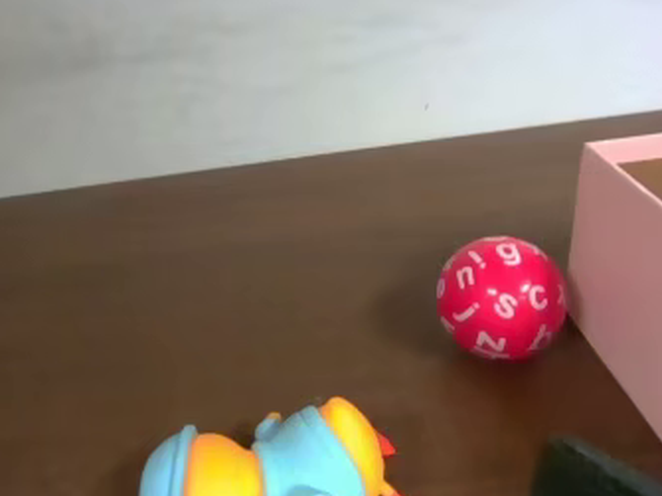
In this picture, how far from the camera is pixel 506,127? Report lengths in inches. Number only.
25.2

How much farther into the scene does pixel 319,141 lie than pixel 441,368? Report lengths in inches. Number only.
10.6

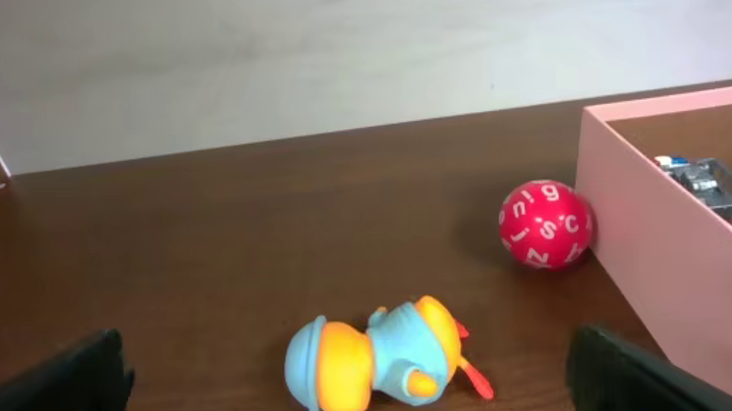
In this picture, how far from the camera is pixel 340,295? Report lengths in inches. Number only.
14.1

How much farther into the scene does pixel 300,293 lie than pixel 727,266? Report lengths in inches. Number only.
5.8

